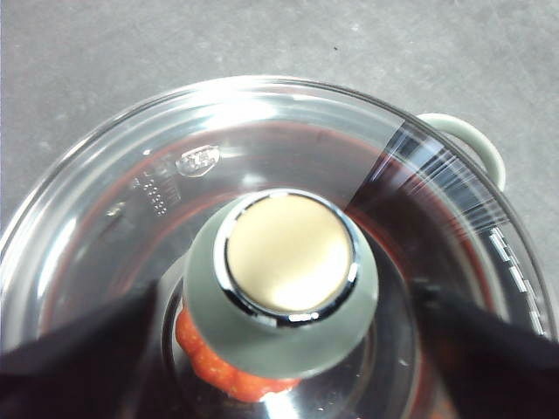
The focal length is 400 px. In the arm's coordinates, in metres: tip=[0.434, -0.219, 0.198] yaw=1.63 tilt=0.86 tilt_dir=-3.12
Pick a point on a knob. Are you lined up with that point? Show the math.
Knob: at (288, 279)
Going straight down, the gripper lands at: (285, 290)
Offset right in the picture: about 0.000 m
Offset up in the picture: about 0.000 m
Picture right, in the arm's axes = (cos(yaw), sin(yaw)) = (cos(1.63), sin(1.63)) = (-0.059, 0.998)
Picture up, in the arm's axes = (-sin(yaw), cos(yaw)) = (-0.998, -0.059)
Move = offset right * picture right + offset up * picture up = 0.000 * (-0.059, 0.998) + 0.000 * (-0.998, -0.059) = (0.000, 0.000) m
New position = tip + move = (0.434, -0.219) + (0.000, 0.000) = (0.434, -0.219) m
Length of the move = sqrt(0.000^2 + 0.000^2) = 0.000 m
Lined up (within 0.02 m)? 0.000 < 0.02, so yes
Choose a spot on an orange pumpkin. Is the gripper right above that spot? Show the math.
Orange pumpkin: at (223, 374)
Going straight down, the gripper lands at: (285, 290)
Offset right in the picture: about -0.012 m
Offset up in the picture: about -0.033 m
Picture right, in the arm's axes = (cos(yaw), sin(yaw)) = (cos(1.63), sin(1.63)) = (-0.059, 0.998)
Picture up, in the arm's axes = (-sin(yaw), cos(yaw)) = (-0.998, -0.059)
Move = offset right * picture right + offset up * picture up = -0.012 * (-0.059, 0.998) + (-0.033) * (-0.998, -0.059) = (0.034, -0.010) m
New position = tip + move = (0.434, -0.219) + (0.034, -0.010) = (0.468, -0.229) m
Length of the move = sqrt(0.034^2 + (-0.010)^2) = 0.035 m
Lined up (within 0.02 m)? 0.035 >= 0.02, so no
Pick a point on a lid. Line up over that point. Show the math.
Lid: at (132, 192)
Going straight down, the gripper lands at: (285, 290)
Offset right in the picture: about -0.076 m
Offset up in the picture: about 0.065 m
Picture right, in the arm's axes = (cos(yaw), sin(yaw)) = (cos(1.63), sin(1.63)) = (-0.059, 0.998)
Picture up, in the arm's axes = (-sin(yaw), cos(yaw)) = (-0.998, -0.059)
Move = offset right * picture right + offset up * picture up = -0.076 * (-0.059, 0.998) + 0.065 * (-0.998, -0.059) = (-0.060, -0.080) m
New position = tip + move = (0.434, -0.219) + (-0.060, -0.080) = (0.374, -0.299) m
Length of the move = sqrt((-0.060)^2 + (-0.080)^2) = 0.100 m
Lined up to begin with (within 0.02 m)? 0.100 >= 0.02, so no
